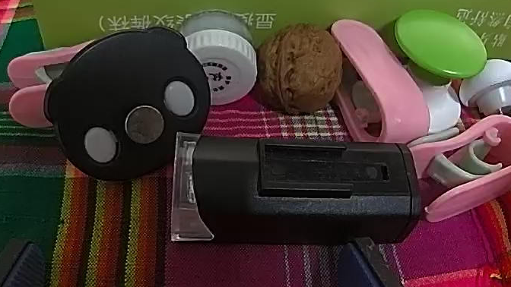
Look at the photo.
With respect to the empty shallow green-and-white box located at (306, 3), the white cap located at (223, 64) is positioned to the left in the frame.
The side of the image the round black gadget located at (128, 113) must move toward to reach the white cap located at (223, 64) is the right.
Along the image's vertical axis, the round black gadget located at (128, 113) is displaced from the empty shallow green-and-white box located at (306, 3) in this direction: down.
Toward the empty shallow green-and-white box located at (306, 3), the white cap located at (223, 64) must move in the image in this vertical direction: up.
